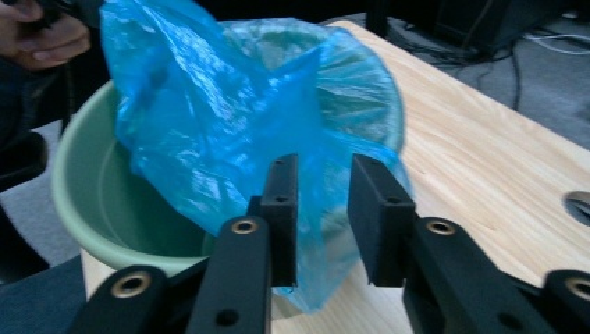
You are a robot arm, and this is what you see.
Estimate how far from the lens the point at 370,123 is. (in mm) A rough figure will do. -> 180
Estimate how far from the lens the point at 451,105 is. (in mm) A rough figure will do. -> 464
Estimate how far from the lens the point at 575,180 is. (in mm) A rough figure will do. -> 360
Estimate how far from the lens the point at 38,308 is. (in mm) A rough figure will do. -> 338
Estimate how far from the lens the point at 575,73 is. (in mm) A rough figure will do. -> 1397
